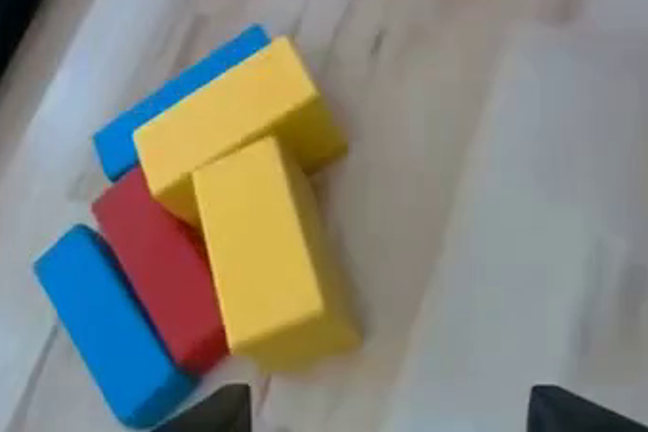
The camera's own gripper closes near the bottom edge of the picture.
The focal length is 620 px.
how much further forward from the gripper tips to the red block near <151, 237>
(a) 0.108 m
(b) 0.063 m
a
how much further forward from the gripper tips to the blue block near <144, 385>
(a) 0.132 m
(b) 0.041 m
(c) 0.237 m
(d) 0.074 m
d
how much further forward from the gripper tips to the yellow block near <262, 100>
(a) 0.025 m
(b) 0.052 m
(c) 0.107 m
c
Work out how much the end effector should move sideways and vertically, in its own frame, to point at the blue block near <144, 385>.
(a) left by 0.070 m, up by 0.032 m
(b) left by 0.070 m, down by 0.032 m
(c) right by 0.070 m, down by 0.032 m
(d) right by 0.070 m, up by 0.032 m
b
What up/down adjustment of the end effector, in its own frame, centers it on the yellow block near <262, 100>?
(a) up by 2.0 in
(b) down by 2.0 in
a
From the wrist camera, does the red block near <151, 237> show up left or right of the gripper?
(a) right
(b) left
b
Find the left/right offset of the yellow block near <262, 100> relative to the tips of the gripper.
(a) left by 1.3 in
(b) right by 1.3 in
a
